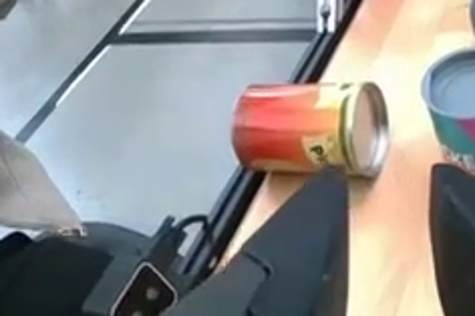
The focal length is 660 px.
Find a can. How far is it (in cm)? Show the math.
Location: (308, 127)
Endpoints: (232, 129), (387, 129)
Apparent size = 387 − 232 = 155 px
True size ≈ 11.4 cm
Depth = focal length × true size / apparent size = 660 × 11.4 / 155 = 48.5 cm
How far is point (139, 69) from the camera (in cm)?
242.2
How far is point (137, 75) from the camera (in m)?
2.401
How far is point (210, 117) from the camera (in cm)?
206.4
